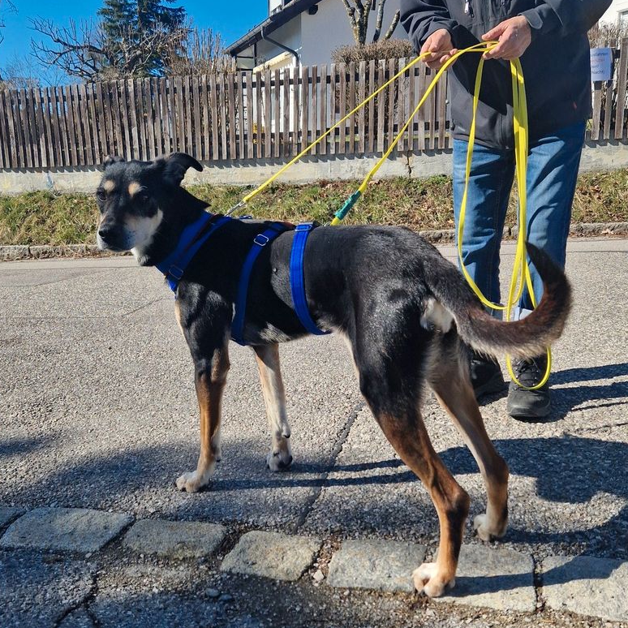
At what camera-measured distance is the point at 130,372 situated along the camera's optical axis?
437cm

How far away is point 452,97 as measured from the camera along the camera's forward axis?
3.58 meters

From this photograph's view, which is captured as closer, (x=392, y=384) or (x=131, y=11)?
(x=392, y=384)

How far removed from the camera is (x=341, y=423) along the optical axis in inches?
134

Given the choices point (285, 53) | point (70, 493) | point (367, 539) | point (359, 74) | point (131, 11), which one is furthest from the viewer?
point (131, 11)

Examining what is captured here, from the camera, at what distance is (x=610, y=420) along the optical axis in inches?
126

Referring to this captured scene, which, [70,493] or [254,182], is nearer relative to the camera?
[70,493]

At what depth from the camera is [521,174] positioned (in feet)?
10.1

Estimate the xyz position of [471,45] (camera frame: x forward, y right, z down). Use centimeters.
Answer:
(319, 80, -136)

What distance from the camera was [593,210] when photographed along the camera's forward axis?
8.91 meters

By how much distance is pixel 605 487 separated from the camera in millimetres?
2575

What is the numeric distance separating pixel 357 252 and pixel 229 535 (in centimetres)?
118

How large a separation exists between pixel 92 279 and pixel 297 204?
12.3ft

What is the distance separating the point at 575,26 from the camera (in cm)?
295

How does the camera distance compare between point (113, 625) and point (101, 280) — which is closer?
point (113, 625)

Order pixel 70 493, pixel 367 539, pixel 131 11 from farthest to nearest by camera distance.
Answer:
pixel 131 11, pixel 70 493, pixel 367 539

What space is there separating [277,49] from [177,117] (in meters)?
18.4

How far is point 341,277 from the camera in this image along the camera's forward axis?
2379 millimetres

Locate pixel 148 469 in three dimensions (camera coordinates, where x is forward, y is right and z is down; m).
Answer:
(2.98, -0.78, 0.74)

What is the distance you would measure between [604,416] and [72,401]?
10.0ft

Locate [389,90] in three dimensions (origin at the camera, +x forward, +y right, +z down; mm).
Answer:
(10913, 1309, -3864)

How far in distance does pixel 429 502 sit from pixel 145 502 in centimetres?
119

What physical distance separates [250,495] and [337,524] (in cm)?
45
